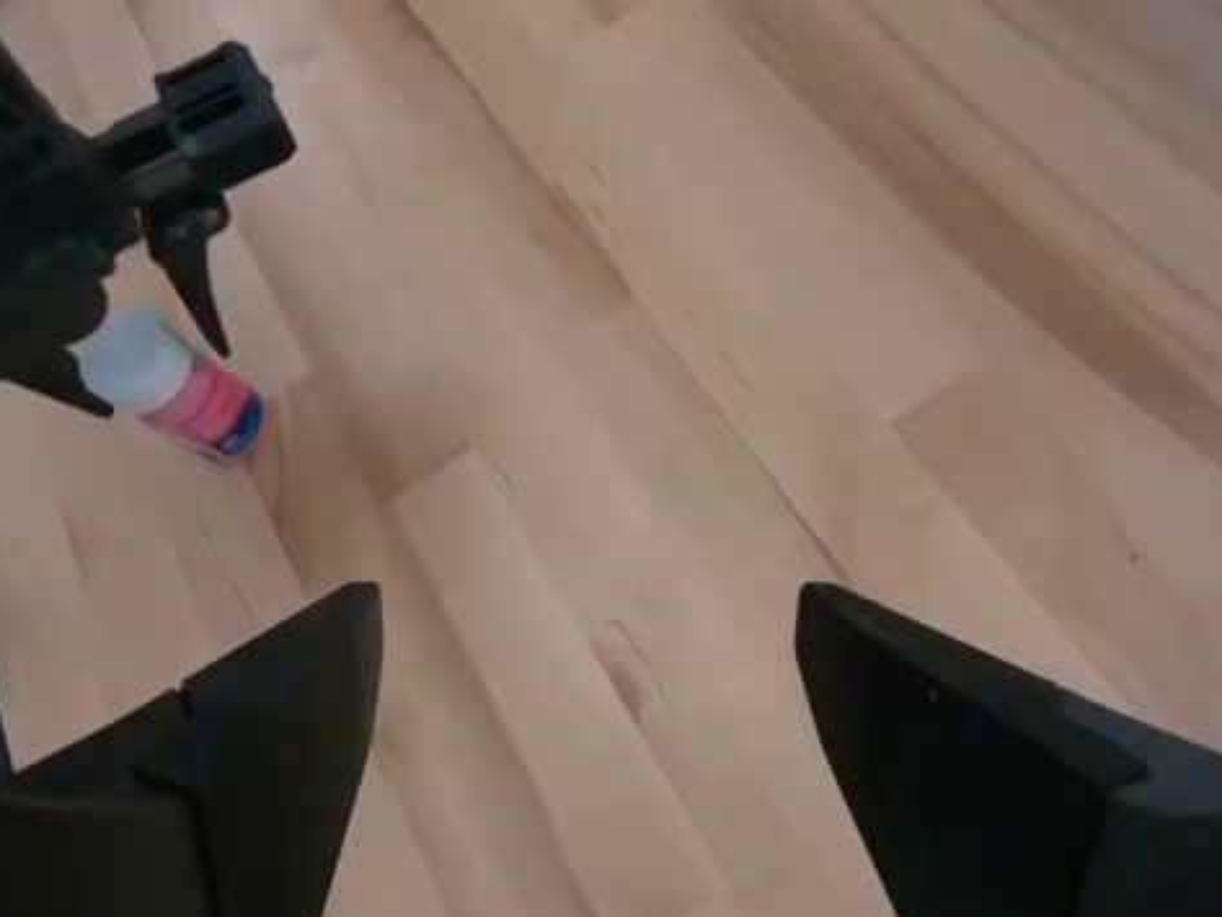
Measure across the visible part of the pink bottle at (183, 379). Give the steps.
True span ~ 3.6 cm
Edges: (148, 424), (204, 354)
Span in the image = sqrt((204 - 148)**2 + (424 - 354)**2) = 90 px
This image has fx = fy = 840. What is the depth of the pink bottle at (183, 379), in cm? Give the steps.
Depth = focal length * true span / span in the image = 840 * 3.6 / 90 = 33.6 cm
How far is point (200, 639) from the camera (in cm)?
35.9
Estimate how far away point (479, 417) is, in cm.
36.2
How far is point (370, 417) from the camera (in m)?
0.38
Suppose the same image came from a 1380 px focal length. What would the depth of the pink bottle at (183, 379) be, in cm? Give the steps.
Depth = focal length * true span / span in the image = 1380 * 3.6 / 90 = 55.2 cm
